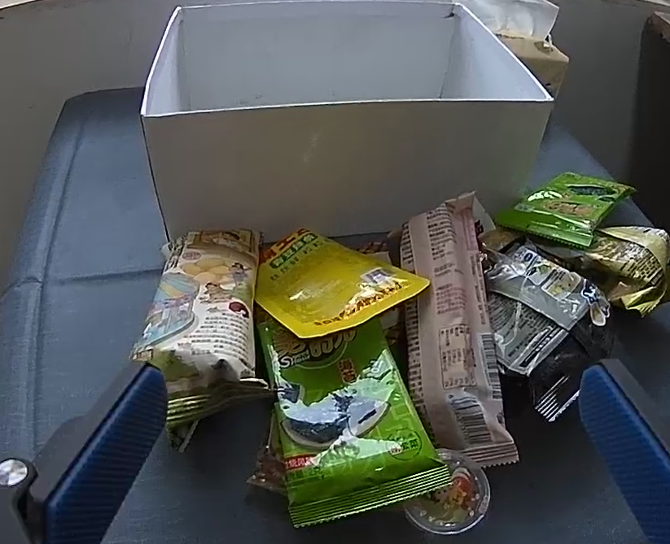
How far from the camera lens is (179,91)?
42.8cm

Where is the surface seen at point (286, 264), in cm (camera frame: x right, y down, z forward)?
(-3.3, -0.5, 33.5)

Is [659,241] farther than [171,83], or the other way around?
[171,83]

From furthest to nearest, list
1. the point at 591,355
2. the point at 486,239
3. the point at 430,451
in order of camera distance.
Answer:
the point at 486,239 → the point at 591,355 → the point at 430,451

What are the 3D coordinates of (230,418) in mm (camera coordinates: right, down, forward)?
(-63, 89, 289)

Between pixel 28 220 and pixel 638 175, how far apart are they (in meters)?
1.04

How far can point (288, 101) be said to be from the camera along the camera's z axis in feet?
1.66

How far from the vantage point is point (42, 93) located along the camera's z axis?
0.52 m

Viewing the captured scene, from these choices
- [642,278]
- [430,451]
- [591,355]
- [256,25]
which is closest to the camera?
[430,451]

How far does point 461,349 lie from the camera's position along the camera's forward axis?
0.27 metres

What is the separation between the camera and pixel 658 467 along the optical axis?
72 mm

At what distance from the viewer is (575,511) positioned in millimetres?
250

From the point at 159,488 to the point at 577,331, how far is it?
0.840ft

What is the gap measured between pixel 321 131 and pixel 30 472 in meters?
0.28

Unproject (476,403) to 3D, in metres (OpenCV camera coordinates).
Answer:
(0.074, 0.071, 0.252)

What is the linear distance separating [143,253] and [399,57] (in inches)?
12.71

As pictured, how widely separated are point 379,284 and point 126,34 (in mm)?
432

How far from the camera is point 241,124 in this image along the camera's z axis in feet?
0.98

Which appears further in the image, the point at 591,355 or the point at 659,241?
the point at 659,241

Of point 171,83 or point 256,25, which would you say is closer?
point 171,83

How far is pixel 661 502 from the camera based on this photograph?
6.9cm

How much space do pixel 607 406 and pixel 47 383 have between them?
0.32 meters

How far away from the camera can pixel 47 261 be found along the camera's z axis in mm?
357
